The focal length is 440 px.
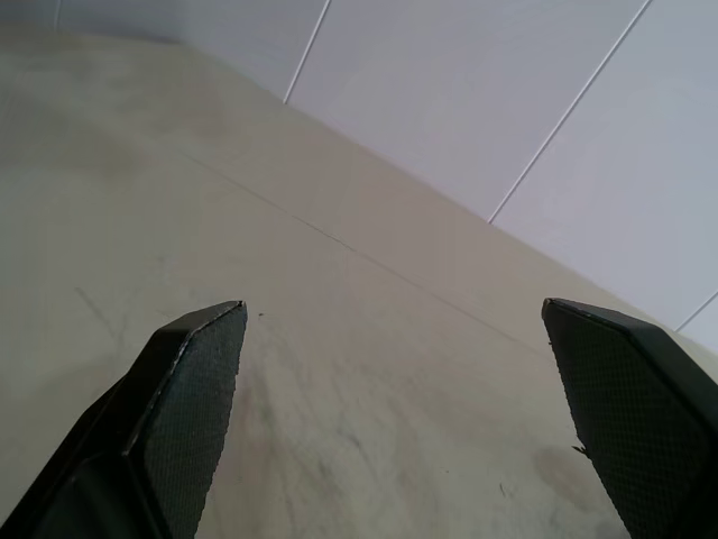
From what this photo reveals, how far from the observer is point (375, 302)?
33.0 centimetres

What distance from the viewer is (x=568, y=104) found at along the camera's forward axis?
629mm

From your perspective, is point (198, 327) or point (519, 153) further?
point (519, 153)

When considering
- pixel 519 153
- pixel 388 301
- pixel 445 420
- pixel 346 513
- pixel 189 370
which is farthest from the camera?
pixel 519 153

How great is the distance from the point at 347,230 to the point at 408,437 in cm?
21.9

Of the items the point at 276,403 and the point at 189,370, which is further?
the point at 276,403

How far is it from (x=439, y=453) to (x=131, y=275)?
188 millimetres

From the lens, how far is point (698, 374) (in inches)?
2.64

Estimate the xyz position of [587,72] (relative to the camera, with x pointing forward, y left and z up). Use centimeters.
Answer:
(60.7, -31.8, 27.7)

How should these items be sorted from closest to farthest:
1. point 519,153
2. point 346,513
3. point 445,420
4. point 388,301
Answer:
1. point 346,513
2. point 445,420
3. point 388,301
4. point 519,153

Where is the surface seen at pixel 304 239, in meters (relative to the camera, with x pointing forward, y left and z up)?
(0.356, 0.043, 0.025)

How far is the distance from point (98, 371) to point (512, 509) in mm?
209

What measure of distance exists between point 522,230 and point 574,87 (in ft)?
0.731

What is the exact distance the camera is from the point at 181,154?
0.371 m

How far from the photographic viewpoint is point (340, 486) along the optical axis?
0.628 feet

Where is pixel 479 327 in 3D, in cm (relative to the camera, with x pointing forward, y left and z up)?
(38.0, -10.4, -4.8)

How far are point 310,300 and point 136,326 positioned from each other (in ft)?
0.364

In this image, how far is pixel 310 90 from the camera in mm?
696

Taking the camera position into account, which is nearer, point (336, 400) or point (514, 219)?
point (336, 400)

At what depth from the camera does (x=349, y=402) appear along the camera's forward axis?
0.766 feet

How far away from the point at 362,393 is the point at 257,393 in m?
0.062

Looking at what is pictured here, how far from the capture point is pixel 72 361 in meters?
0.178

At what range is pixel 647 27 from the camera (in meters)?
0.571
